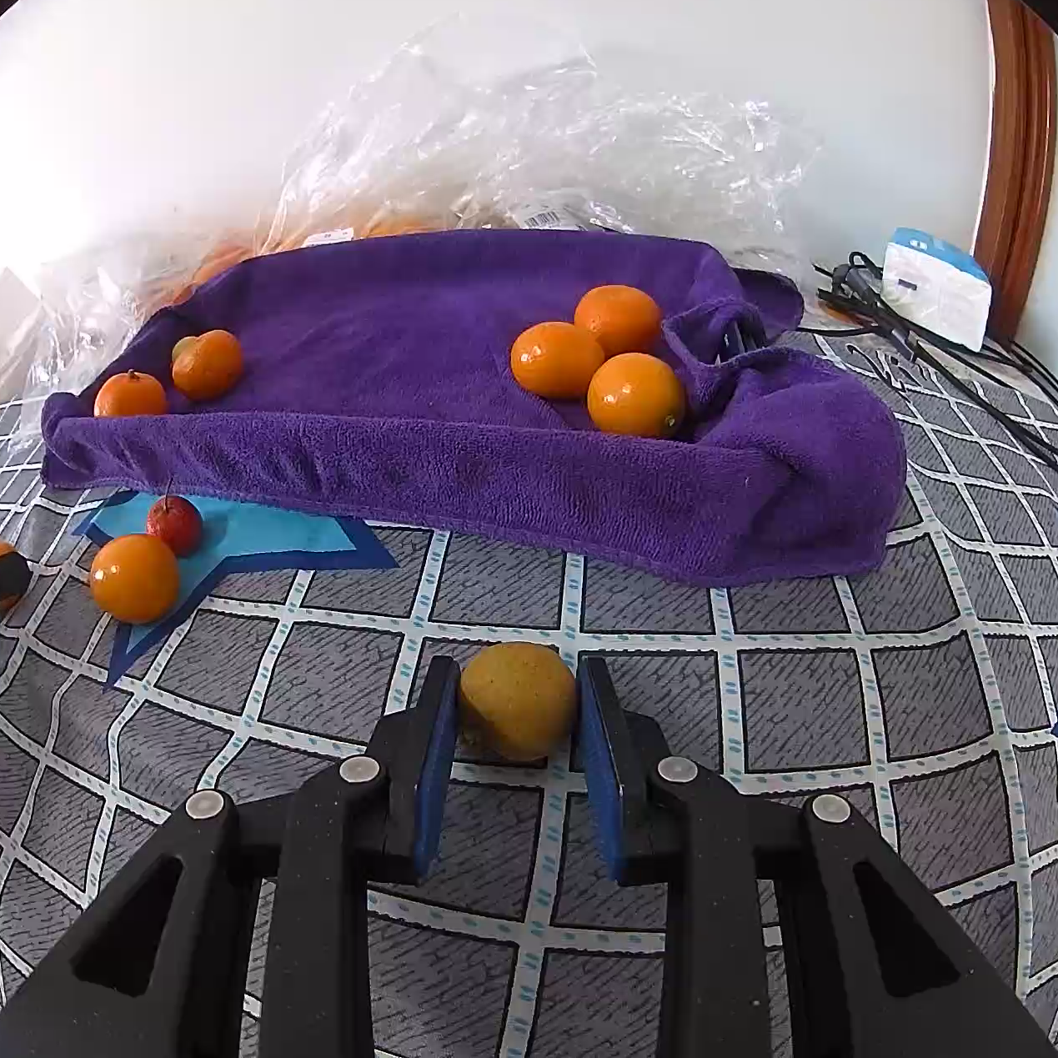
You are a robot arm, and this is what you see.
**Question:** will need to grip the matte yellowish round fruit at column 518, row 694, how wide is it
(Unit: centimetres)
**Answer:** about 2.6 cm

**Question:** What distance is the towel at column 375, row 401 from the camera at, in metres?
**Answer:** about 0.209 m

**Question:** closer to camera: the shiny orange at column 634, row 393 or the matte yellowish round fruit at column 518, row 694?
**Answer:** the matte yellowish round fruit

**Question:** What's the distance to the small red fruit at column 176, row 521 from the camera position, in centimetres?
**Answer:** about 15.8 cm

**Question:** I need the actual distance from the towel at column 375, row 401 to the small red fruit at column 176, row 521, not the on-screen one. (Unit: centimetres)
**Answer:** about 9.7 cm

